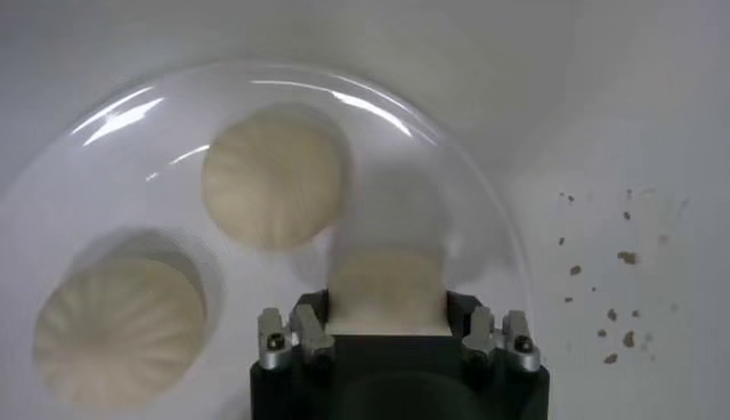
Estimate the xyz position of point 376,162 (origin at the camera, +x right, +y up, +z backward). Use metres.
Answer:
(0.005, 0.031, -0.239)

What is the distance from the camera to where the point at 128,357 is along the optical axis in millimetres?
185

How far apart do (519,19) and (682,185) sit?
16.9cm

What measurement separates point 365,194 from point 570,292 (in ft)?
0.516

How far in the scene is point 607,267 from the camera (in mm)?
260

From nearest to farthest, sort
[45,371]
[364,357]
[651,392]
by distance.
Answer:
[364,357] < [45,371] < [651,392]

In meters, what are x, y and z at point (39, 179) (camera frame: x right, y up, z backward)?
(-0.186, 0.018, -0.208)

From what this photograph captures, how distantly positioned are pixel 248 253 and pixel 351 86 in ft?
0.402

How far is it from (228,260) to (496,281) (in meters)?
0.172

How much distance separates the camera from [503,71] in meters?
0.264

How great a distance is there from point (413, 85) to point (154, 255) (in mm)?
201

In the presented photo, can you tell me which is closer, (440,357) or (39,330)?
(440,357)

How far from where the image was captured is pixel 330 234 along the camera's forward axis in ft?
0.790

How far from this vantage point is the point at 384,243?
0.243 m

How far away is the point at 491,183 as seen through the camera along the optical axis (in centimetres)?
25.7

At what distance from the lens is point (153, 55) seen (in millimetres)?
243

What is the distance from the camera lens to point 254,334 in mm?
233

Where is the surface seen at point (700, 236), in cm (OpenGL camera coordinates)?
(24.0, -1.8, -26.8)

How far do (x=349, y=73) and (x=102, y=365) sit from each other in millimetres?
219

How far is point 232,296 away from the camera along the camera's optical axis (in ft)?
0.764

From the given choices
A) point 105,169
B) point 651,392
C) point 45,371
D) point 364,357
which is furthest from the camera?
point 651,392

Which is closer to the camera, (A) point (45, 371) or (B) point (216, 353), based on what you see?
(A) point (45, 371)
